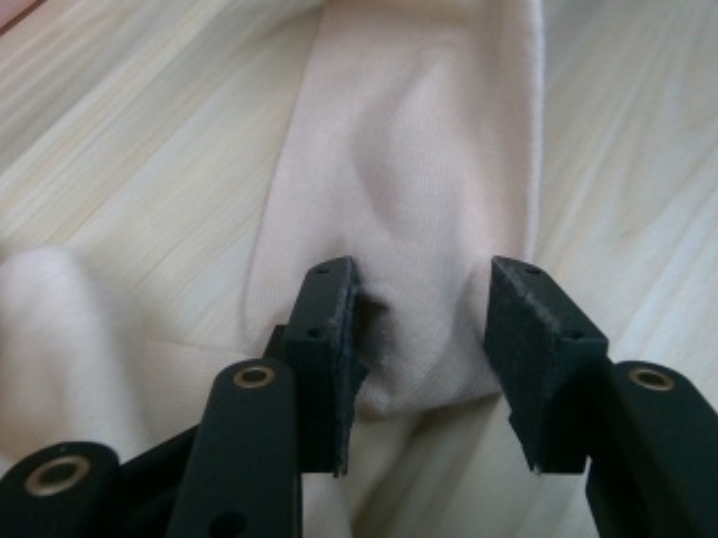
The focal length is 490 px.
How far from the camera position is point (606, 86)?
0.137 m

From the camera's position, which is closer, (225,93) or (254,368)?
(254,368)

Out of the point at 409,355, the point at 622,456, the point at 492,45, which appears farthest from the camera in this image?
the point at 492,45

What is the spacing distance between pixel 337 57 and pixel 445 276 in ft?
0.260

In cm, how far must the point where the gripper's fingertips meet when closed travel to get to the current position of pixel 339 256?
2.2

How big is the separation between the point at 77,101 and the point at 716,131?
184 mm

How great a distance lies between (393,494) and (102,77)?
145 mm

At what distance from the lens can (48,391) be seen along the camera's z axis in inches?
3.81

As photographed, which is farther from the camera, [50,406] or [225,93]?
[225,93]

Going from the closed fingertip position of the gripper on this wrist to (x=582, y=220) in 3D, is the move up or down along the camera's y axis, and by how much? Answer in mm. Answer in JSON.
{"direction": "up", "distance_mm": 20}

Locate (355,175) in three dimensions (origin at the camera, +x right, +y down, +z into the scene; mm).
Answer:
(-1, -22, 118)

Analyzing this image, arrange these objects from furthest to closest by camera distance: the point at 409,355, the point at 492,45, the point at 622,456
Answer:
1. the point at 492,45
2. the point at 409,355
3. the point at 622,456

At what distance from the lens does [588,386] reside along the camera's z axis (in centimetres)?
6.7

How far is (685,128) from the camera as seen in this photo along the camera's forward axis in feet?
0.428

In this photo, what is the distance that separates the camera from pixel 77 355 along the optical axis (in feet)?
0.322

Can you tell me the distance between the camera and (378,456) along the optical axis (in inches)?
4.15

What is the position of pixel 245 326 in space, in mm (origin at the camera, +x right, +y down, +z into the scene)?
(-25, 13, 110)

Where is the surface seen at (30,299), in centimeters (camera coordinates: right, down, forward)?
(-7.1, 0.7, 10.8)

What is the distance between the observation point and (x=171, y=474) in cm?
6.2

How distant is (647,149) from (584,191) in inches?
0.91

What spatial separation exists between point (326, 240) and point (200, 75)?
7.7cm

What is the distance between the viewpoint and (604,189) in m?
0.125

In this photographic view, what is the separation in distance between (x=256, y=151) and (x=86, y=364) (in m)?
0.070

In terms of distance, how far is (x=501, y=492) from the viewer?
0.101 meters

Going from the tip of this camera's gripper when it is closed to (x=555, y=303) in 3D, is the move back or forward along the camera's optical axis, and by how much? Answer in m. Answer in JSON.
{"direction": "back", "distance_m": 0.039}

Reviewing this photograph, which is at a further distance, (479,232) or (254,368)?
(479,232)

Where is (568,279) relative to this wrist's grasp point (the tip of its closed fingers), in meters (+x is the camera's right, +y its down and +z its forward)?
(0.037, -0.005, 0.004)
